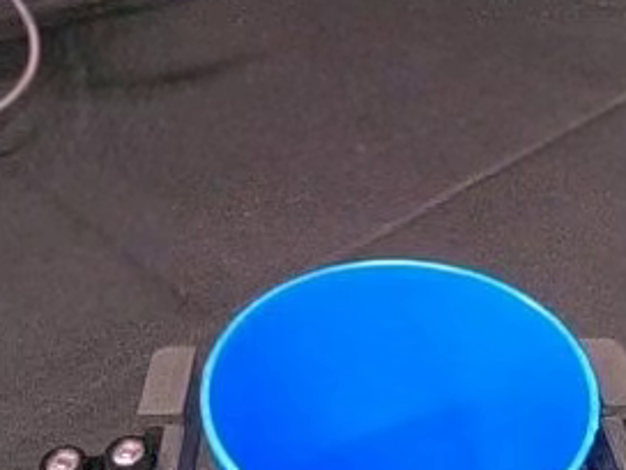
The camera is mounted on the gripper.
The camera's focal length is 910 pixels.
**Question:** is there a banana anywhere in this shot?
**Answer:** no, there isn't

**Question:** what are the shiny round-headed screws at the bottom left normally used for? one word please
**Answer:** fastening

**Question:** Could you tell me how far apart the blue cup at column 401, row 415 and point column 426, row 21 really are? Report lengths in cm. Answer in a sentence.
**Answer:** The blue cup at column 401, row 415 and point column 426, row 21 sit about 31.6 cm from each other.

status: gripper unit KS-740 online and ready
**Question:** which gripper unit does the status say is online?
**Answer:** KS-740

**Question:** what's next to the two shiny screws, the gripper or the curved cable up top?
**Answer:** the gripper

